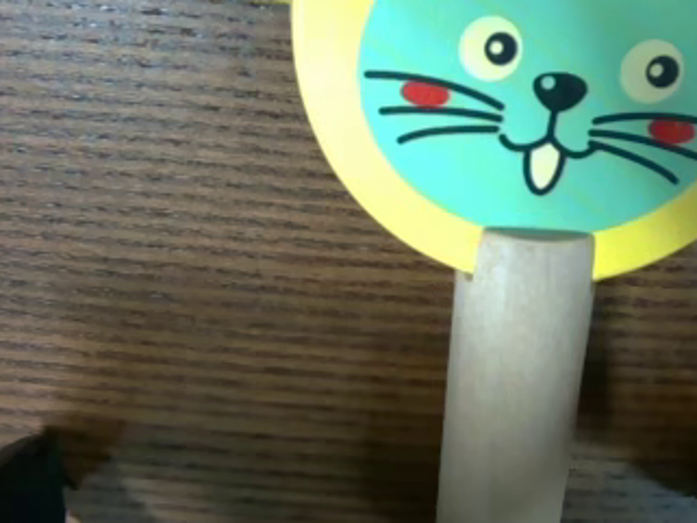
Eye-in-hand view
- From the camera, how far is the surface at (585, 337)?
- 7.5 cm
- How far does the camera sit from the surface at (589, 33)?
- 6.3 cm
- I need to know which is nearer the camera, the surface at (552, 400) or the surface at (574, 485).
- the surface at (552, 400)
